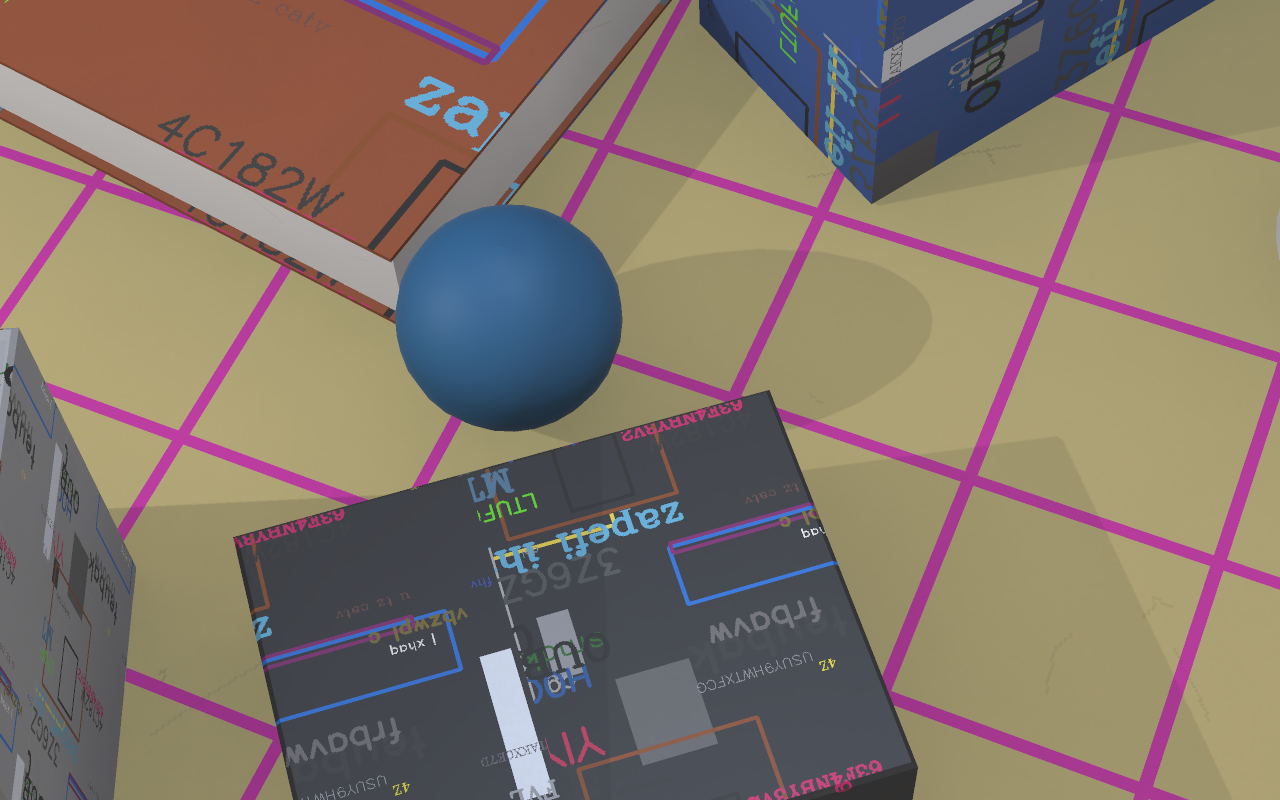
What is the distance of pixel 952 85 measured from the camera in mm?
411

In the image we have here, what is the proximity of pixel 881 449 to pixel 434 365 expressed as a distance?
0.082 meters

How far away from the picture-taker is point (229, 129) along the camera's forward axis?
0.413 meters

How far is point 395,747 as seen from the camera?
33.9cm

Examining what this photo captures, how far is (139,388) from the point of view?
411 mm

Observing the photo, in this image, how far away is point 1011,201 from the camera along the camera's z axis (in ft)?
1.397

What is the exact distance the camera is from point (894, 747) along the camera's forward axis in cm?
33.6

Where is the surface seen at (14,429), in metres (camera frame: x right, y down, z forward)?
(-0.090, 0.004, 0.322)

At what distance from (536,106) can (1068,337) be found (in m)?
0.109

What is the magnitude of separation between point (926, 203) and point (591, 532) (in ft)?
0.361

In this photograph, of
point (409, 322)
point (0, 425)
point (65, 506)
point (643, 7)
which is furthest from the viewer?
point (643, 7)

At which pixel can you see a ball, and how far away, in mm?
(508, 317), 372 mm

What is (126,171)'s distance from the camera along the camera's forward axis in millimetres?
436

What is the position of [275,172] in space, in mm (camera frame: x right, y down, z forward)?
(-67, -42, 408)

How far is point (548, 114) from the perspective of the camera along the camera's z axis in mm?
432

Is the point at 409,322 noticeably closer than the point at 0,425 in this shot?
No

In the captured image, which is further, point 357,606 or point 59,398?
point 59,398

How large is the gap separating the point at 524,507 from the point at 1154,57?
0.170 m
